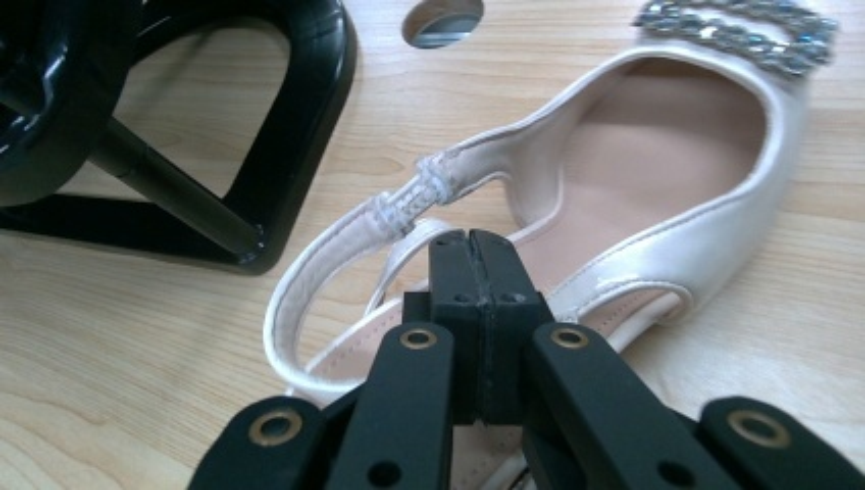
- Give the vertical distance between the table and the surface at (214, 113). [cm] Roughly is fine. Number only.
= 0
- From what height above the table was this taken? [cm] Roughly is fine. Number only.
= 16
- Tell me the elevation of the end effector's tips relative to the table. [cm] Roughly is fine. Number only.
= 6
